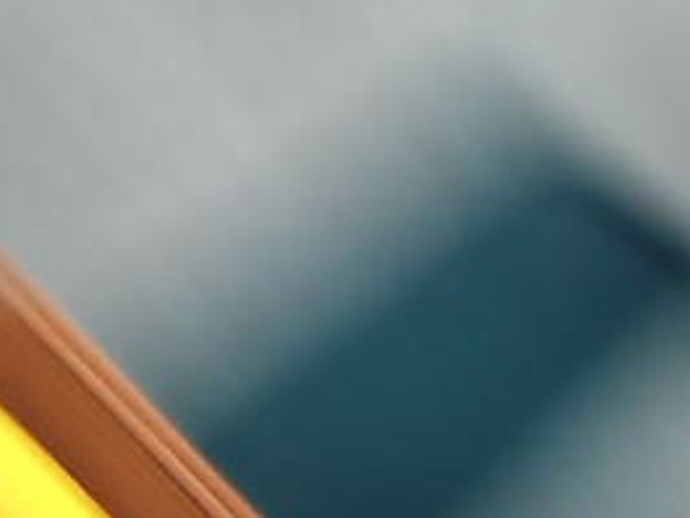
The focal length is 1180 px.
Prompt: Compare the depth of point (x=393, y=490) and point (x=403, y=11); which is closer to the camera?
Response: Point (x=393, y=490)

Prompt: From where the camera is, is point (x=547, y=487) the more distant one compared to point (x=487, y=218)? (yes/no)
Response: No

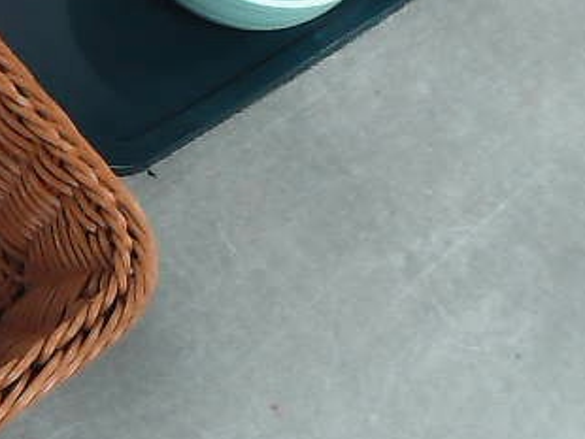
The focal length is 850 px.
Prompt: Compare the depth of point (x=214, y=81) and point (x=574, y=59); which is closer to the camera?
Response: Point (x=214, y=81)

Prompt: From where the camera is, is point (x=48, y=375) the more distant one compared to point (x=572, y=274)? (yes/no)
Response: No

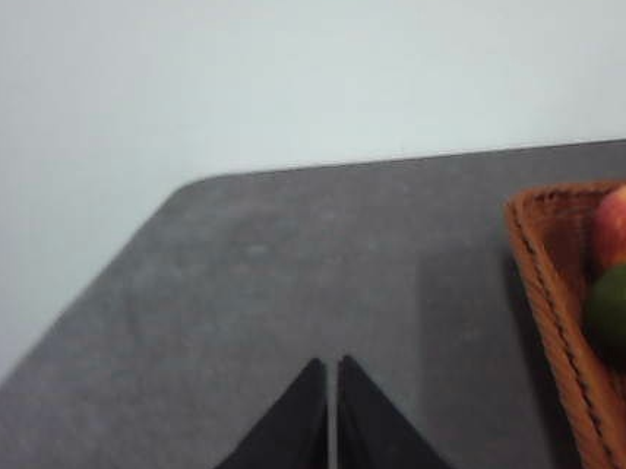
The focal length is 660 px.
Prompt: Compare the depth of point (x=400, y=170) and point (x=347, y=222); which is closer to the camera?
Response: Point (x=347, y=222)

Prompt: From where the camera is, is point (x=73, y=402) the more distant one compared to point (x=537, y=152)? (yes/no)
Response: No

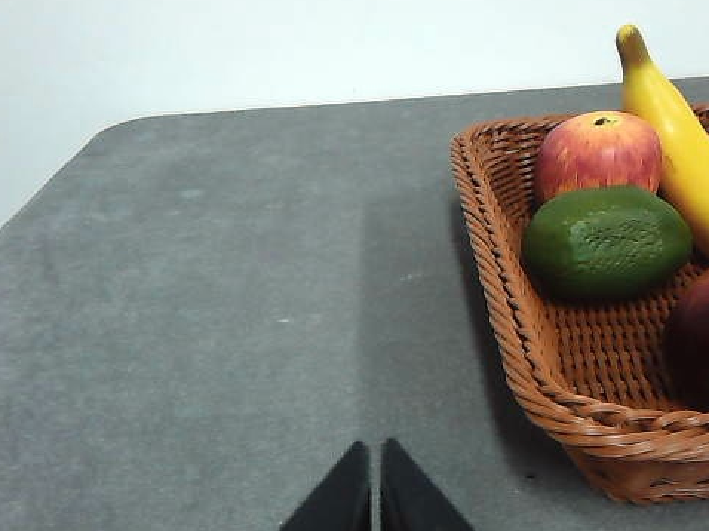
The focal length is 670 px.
Prompt: Compare the depth of point (x=146, y=304) and point (x=377, y=168); which is closer to the camera?
Response: Point (x=146, y=304)

Prompt: From where the camera is, is point (x=479, y=119) the more distant one compared to point (x=97, y=242)? (yes/no)
Response: Yes

